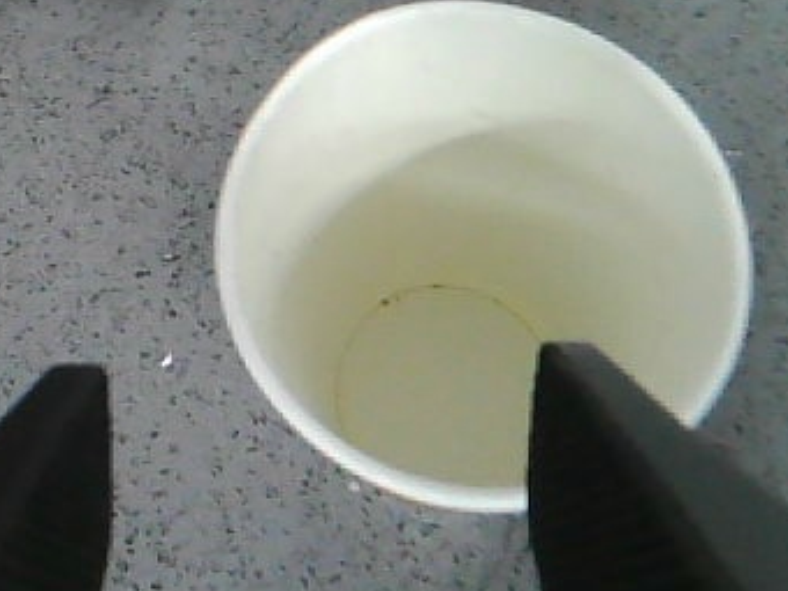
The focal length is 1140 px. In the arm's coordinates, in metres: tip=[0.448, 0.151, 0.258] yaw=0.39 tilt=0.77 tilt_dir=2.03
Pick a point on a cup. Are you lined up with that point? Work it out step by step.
Cup: pixel (467, 184)
Where the gripper would land if lowered vertically: (343, 536)
Offset right in the picture ≈ 0.031 m
Offset up in the picture ≈ 0.075 m
Picture right, in the arm's axes = (cos(yaw), sin(yaw)) = (cos(0.39), sin(0.39)) = (0.925, 0.380)
Picture up, in the arm's axes = (-sin(yaw), cos(yaw)) = (-0.380, 0.925)
Move = offset right × picture right + offset up × picture up = 0.031 × (0.925, 0.380) + 0.075 × (-0.380, 0.925) = (0.000, 0.081) m
Target = tip + move = (0.448, 0.151) + (0.000, 0.081) = (0.448, 0.232) m
Length of the move = √(0.000² + 0.081²) = 0.081 m
Lined up (within 0.02 m)? 0.081 ≥ 0.02, so no
